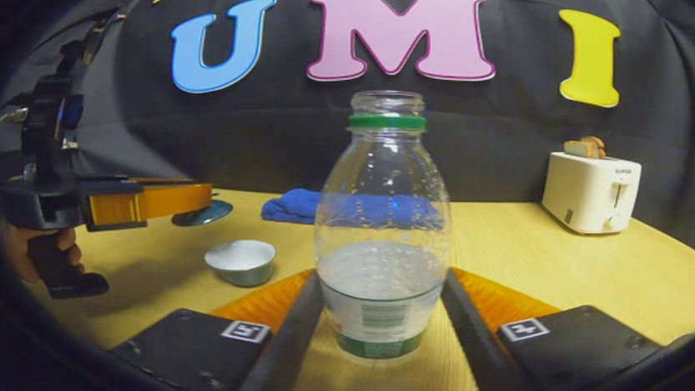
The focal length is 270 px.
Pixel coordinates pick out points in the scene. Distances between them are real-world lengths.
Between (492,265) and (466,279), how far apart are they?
239 mm

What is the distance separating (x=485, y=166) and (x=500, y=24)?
388 millimetres

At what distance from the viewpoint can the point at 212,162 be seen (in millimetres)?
647

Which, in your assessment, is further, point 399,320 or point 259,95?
point 259,95

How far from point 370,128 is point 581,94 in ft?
2.207

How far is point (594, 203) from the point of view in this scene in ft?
1.054

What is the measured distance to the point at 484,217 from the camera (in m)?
0.494

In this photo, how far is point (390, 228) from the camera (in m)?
0.107

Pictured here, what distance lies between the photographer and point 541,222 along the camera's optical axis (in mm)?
434

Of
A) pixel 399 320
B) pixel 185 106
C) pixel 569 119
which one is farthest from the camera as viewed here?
pixel 185 106

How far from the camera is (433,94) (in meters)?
0.509

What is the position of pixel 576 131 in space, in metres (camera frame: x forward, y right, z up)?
(0.454, 0.560, 0.171)

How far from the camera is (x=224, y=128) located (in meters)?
0.614

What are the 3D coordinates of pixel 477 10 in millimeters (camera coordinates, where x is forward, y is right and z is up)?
(395, 273, 464)

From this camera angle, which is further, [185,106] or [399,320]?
[185,106]

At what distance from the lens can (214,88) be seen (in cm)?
55.4

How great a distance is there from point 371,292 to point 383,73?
53.2 cm

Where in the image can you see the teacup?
[240, 261]

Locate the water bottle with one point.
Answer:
(380,237)
